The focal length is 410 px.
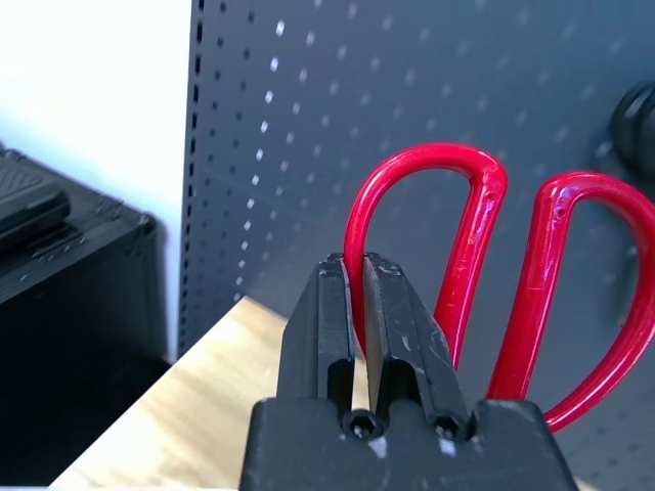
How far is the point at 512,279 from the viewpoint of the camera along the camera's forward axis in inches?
11.15

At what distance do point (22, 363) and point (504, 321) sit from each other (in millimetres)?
568

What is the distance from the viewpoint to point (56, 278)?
0.510m

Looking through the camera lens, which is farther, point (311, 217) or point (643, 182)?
point (311, 217)

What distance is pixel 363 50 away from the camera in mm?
257

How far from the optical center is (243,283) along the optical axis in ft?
1.316

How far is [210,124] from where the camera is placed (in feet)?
1.096

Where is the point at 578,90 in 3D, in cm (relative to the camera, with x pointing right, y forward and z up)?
(13.8, 21.9, 8.4)

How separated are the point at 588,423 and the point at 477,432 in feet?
1.063

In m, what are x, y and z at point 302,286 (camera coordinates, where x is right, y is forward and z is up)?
(-0.021, 0.369, -0.038)

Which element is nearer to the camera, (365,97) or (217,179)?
(365,97)

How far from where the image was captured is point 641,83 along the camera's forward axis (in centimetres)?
20.7

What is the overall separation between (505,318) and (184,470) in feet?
0.832

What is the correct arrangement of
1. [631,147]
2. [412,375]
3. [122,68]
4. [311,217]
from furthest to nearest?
[122,68] → [311,217] → [631,147] → [412,375]

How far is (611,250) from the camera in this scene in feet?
0.809

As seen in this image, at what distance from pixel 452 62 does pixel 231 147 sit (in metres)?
0.182

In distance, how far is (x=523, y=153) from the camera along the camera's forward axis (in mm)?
244

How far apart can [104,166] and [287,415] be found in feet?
2.179

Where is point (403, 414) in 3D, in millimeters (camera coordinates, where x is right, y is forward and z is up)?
(12, 64, -27)

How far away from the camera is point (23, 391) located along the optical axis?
20.94 inches

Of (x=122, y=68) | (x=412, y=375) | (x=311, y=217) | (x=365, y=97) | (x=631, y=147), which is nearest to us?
(x=412, y=375)

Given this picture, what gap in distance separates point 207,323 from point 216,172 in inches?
7.36
